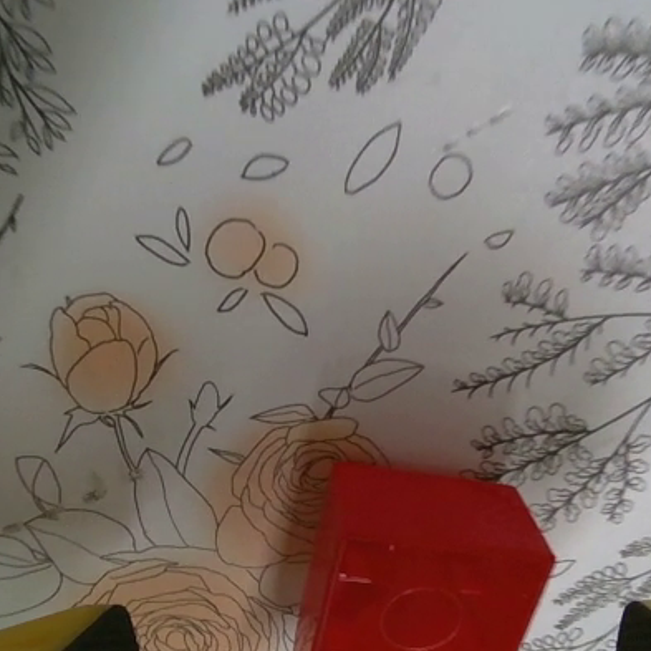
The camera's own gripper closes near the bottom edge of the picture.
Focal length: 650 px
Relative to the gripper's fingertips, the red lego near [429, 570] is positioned 1 cm right, 1 cm up and 0 cm forward.
